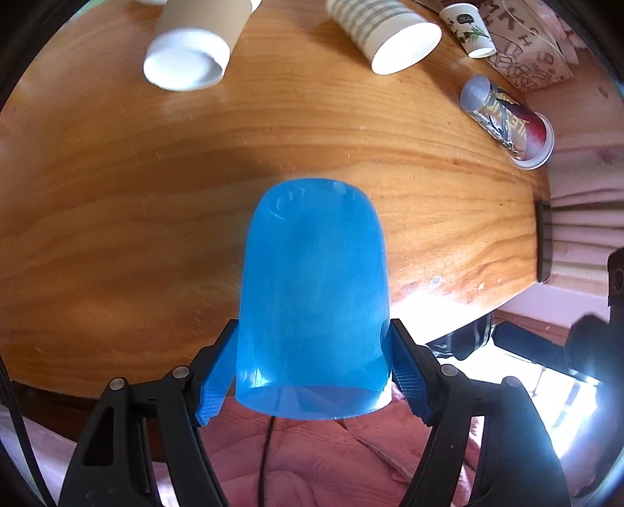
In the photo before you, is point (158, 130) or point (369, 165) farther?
point (369, 165)

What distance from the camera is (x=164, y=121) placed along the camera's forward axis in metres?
0.115

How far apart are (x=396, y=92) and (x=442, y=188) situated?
97mm

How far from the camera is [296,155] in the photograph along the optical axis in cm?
14.5

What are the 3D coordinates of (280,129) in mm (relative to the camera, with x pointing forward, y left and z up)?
(140, 21, 87)

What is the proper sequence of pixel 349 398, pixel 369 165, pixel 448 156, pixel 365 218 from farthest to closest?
1. pixel 448 156
2. pixel 369 165
3. pixel 365 218
4. pixel 349 398

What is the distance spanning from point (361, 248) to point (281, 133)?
100mm

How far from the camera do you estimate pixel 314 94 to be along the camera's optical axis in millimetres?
144

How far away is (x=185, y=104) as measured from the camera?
118 mm

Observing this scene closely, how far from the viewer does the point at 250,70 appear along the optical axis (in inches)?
5.03

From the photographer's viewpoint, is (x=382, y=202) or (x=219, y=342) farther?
(x=382, y=202)

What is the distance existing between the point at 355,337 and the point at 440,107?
0.787ft

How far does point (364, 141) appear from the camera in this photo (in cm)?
15.9

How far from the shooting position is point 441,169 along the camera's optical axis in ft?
0.609

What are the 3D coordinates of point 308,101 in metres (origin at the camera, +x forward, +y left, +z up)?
(0.143, 0.003, 0.113)

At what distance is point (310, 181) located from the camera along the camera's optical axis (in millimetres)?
102

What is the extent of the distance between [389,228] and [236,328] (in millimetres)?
127

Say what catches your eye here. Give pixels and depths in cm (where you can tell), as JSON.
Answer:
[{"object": "striped paper cup", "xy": [385, 37]}, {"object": "brown-sleeved paper cup", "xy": [187, 51]}, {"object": "translucent blue cup", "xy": [314, 296], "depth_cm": 8.3}, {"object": "clear printed cup", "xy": [507, 121]}, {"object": "wooden table", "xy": [116, 215], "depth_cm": 11.2}, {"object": "small printed cup", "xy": [468, 33]}]
